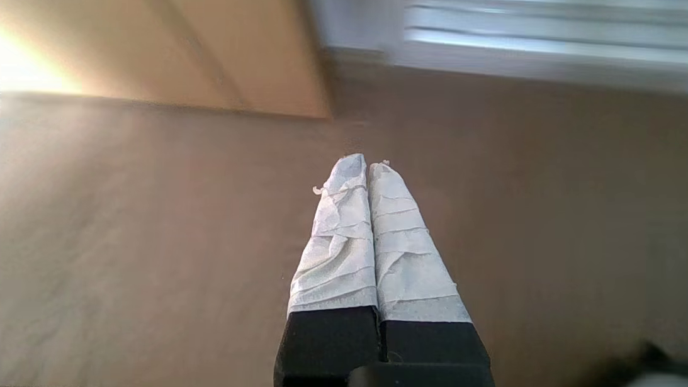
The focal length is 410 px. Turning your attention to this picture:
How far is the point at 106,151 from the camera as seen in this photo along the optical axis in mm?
760

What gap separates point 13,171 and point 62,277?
250 mm

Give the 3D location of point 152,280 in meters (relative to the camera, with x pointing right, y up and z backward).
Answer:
(-0.333, -0.150, -0.694)

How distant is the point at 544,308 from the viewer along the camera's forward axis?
63.6 centimetres

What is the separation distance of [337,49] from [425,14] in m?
0.160

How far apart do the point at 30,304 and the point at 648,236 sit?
103.8 cm

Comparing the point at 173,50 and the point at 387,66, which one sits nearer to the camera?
the point at 173,50

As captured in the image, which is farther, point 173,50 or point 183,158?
point 183,158

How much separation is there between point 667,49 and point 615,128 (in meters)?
0.132

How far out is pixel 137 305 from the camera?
685mm

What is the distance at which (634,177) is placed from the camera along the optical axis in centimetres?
67.2

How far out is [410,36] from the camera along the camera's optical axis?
69.3cm

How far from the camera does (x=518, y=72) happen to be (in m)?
0.719

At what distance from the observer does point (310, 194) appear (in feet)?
2.336

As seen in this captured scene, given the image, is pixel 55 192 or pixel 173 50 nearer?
pixel 173 50

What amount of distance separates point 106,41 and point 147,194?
284 mm

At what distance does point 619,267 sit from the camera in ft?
2.107

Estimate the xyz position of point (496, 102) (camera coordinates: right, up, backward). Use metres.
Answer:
(0.264, 0.159, -0.722)

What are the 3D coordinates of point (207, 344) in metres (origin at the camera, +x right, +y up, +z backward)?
(-0.224, -0.247, -0.662)

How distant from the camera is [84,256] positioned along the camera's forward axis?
715 millimetres

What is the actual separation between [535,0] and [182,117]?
651 millimetres
